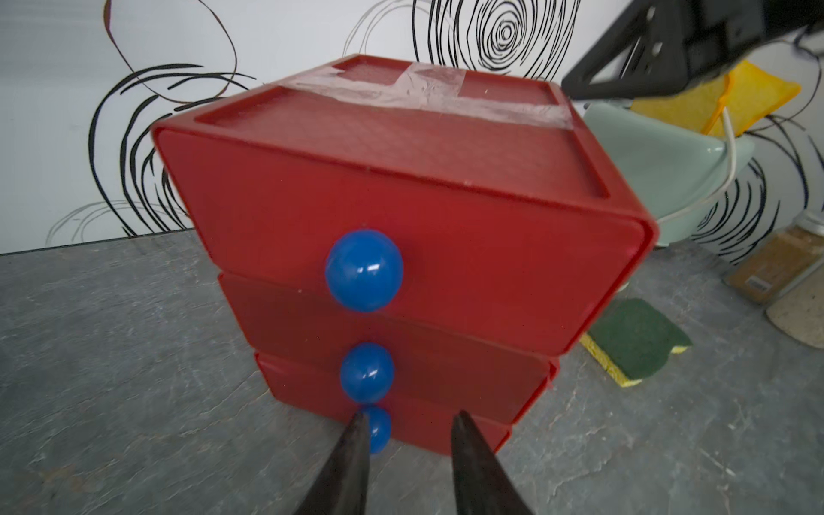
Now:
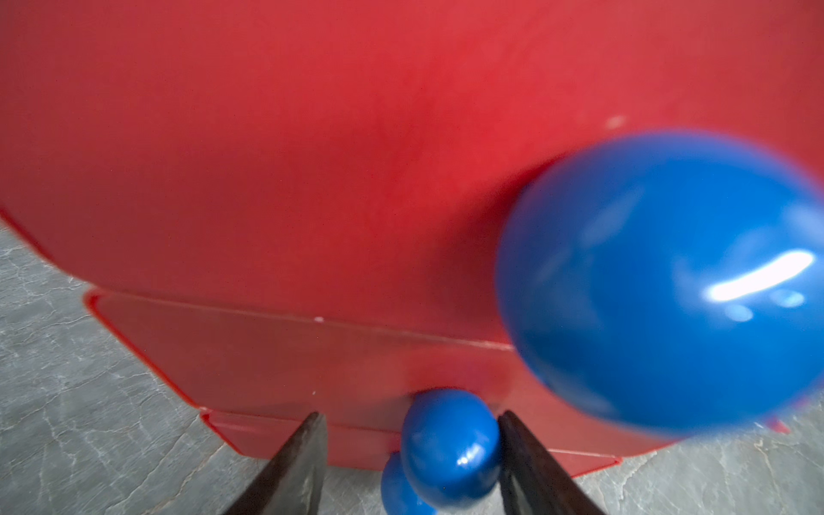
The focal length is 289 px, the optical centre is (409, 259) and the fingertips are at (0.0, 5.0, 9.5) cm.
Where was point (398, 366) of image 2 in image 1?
[342, 325]
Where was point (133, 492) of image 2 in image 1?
[213, 408]
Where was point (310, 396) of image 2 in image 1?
[305, 343]
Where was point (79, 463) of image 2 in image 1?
[189, 386]
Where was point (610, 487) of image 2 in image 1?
[544, 484]
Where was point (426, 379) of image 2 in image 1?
[357, 334]
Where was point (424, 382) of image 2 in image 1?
[357, 337]
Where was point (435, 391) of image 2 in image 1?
[362, 342]
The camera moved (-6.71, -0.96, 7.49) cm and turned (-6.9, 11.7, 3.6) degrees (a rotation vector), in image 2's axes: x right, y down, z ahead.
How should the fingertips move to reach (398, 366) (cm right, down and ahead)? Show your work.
In image 1: (342, 325)
Lens distortion: small
With the camera's turn undone = (342, 325) rotated by (6.9, -11.7, -3.6) degrees = (282, 299)
Disparity in x = 282 - 398 = -116 px
Pixels from centre = 282 - 409 = -127 px
Depth = (focal length × move right - pixels from centre × move ahead) / disparity = (289 × (-6.71) - (-127) × 7.49) / (-116) = (-1939.19 - (-951.23)) / (-116) = -987.96 / (-116) = 8.5 cm
Right of the camera ≈ -0.3 cm
Down from the camera ≈ 3.0 cm
From the fingertips = (right, down, depth) - fingertips = (-0.3, 3.0, 8.5) - (0.0, 5.0, 9.5) = (-0.3, -2.0, -1.0) cm
Between the fingers? no
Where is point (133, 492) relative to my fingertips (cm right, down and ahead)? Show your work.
In image 1: (213, 408)
Lens distortion: small
With the camera's turn undone = (213, 408) rotated by (6.9, -11.7, -3.6) degrees = (139, 403)
Disparity in y = 403 - 492 = -89 px
Pixels from centre = 403 - 259 = 144 px
Depth = (focal length × move down - pixels from centre × move ahead) / disparity = (289 × (-0.96) - 144 × 7.49) / (-89) = (-277.44 - 1078.56) / (-89) = -1356 / (-89) = 15.2 cm
Right of the camera ≈ -14.6 cm
Down from the camera ≈ 11.5 cm
From the fingertips = (right, down, depth) - fingertips = (-14.6, 11.5, 15.2) - (0.0, 5.0, 9.5) = (-14.6, 6.5, 5.7) cm
Between the fingers? no
